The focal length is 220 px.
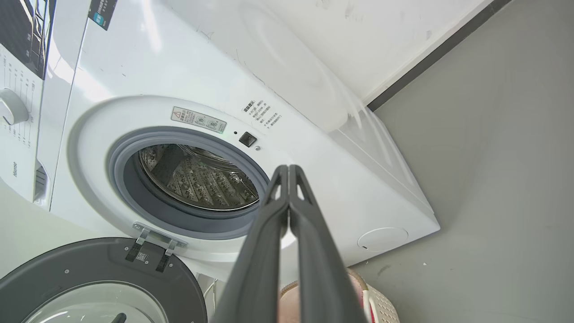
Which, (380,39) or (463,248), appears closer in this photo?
(463,248)

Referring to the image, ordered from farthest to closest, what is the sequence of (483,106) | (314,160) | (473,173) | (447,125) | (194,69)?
(447,125) > (483,106) > (473,173) > (314,160) > (194,69)

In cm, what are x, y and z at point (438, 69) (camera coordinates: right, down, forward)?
(55.5, -32.2, 78.2)

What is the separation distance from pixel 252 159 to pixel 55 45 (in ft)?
1.008

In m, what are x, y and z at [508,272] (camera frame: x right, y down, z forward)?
(0.405, 0.207, 0.377)

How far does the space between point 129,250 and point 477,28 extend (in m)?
1.251

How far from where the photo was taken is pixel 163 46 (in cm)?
26.3

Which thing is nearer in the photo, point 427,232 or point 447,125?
point 427,232

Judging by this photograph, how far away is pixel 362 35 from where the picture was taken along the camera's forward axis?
2.547 feet

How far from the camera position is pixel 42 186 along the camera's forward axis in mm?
450

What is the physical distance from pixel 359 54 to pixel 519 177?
611 millimetres

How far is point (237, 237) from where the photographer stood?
57.5 cm

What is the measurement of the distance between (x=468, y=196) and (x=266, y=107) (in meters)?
0.515

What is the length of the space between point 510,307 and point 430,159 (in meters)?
0.377

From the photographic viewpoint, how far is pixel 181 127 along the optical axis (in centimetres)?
36.2

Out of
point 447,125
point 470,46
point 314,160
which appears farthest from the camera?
point 470,46

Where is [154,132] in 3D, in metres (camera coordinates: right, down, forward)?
(-0.218, -0.045, 0.366)

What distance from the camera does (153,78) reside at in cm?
28.8

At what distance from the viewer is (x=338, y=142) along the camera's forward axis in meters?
0.352

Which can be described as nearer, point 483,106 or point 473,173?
point 473,173

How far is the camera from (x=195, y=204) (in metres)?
0.646

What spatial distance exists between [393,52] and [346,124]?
544mm

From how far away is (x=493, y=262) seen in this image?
402mm
